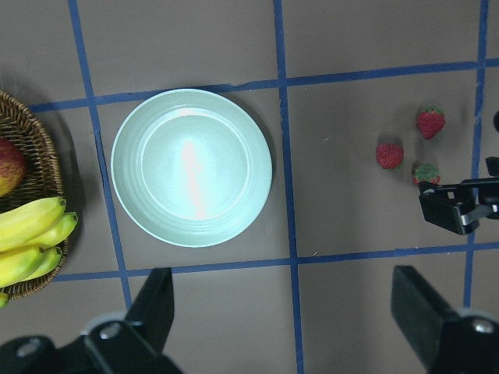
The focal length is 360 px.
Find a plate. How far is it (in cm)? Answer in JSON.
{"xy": [191, 164], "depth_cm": 46.1}
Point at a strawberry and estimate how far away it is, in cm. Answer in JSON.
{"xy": [430, 120], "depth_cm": 42.4}
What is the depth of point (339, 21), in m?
0.425
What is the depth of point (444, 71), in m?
0.437
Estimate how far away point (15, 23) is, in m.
0.431
